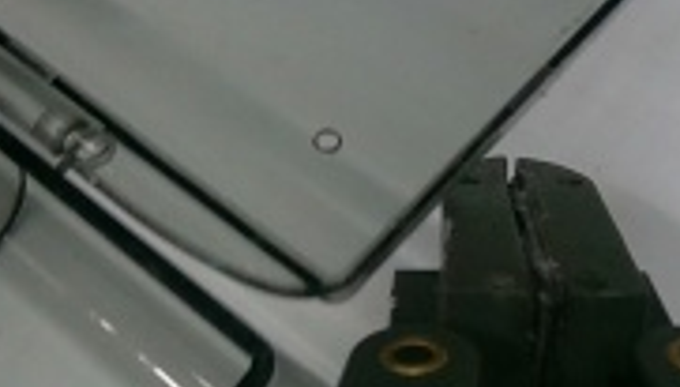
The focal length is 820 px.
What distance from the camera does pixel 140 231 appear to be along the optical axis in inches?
5.07

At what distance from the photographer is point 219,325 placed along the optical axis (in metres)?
0.121

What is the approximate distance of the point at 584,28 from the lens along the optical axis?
0.125 metres

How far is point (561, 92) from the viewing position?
4.84 inches

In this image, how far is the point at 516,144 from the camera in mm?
122

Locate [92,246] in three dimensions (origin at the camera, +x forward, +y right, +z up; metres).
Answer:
(0.129, -0.037, -0.008)

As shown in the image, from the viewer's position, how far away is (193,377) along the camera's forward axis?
0.119 meters

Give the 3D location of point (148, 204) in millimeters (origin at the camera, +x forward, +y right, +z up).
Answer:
(80, -18, -1)

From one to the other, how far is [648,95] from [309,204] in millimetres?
54

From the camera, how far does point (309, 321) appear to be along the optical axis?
118 mm

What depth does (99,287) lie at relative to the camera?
12.6 centimetres

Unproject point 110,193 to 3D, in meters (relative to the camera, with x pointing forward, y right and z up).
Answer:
(0.082, -0.022, 0.000)

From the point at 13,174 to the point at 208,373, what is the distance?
47 mm

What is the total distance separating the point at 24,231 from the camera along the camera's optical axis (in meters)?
0.132
